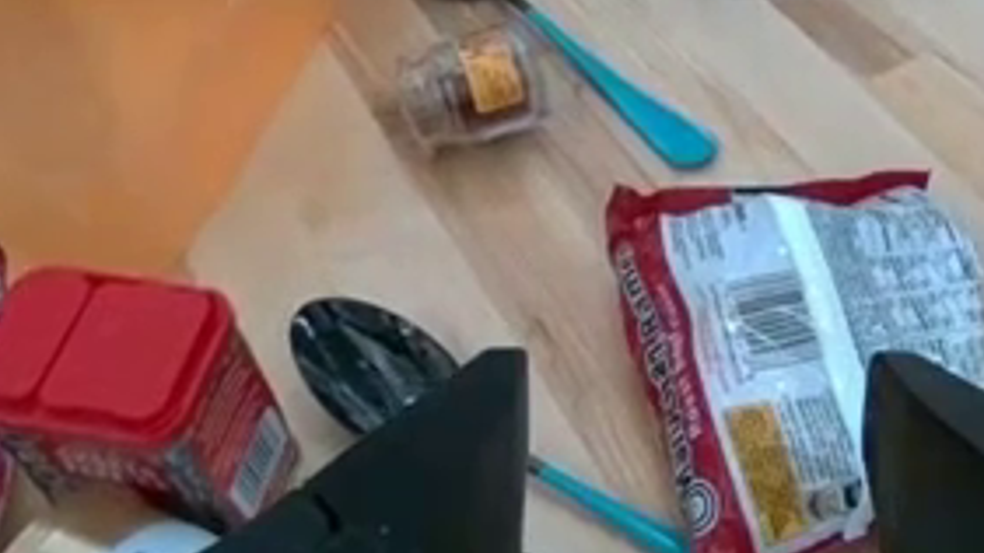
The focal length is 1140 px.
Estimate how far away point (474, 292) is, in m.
0.40
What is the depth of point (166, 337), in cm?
29.6
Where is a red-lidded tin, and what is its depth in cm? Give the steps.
Pixel: (113, 383)
Opposite edges: (115, 480), (157, 285)
Size in the image = sqrt((157 - 115)**2 + (480 - 285)**2) = 199 px
True size ~ 5.2 cm
Depth = focal length * true size / size in the image = 1140 * 5.2 / 199 = 29.8 cm
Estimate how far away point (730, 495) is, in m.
0.31
